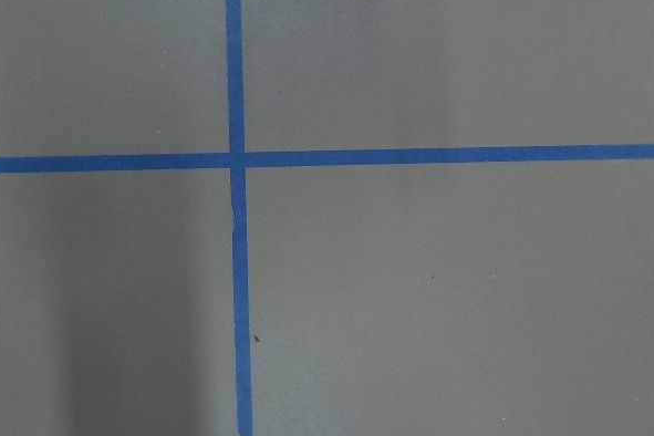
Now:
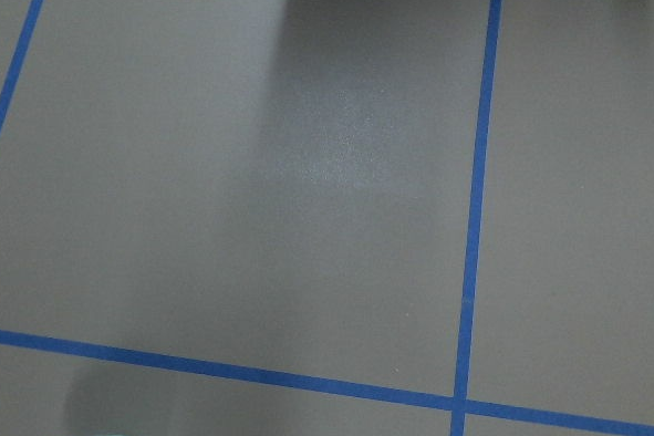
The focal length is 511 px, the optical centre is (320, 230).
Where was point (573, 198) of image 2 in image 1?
out of view
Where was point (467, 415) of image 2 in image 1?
[248, 169]
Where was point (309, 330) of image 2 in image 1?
[44, 103]
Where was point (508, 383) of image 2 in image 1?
[291, 126]
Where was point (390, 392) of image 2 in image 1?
[154, 158]
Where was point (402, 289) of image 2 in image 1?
[149, 35]
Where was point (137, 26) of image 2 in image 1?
out of view
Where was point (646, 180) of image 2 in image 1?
out of view
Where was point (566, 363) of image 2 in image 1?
[357, 92]
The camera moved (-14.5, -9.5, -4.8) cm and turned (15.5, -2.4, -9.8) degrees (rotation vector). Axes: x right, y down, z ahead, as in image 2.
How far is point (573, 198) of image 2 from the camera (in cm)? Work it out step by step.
In image 1: out of view, so can't triangulate
Estimated depth ≈ 42.6 cm
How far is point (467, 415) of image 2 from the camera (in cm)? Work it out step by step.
In image 1: (248, 169)
Lens distortion: small
Corrected for the turn = (248, 169) rotated by (-15.5, 2.4, 9.8) degrees = (269, 298)
Disparity in x = 269 − 467 = -198 px
Pixels from centre = 269 − 320 = -51 px
Depth = (focal length × move right − pixels from centre × move ahead) / disparity = (511 × (-14.5) − (-51) × (-4.8)) / (-198) = (-7409.5 − 244.8) / (-198) = -7654.3 / (-198) = 38.7 cm
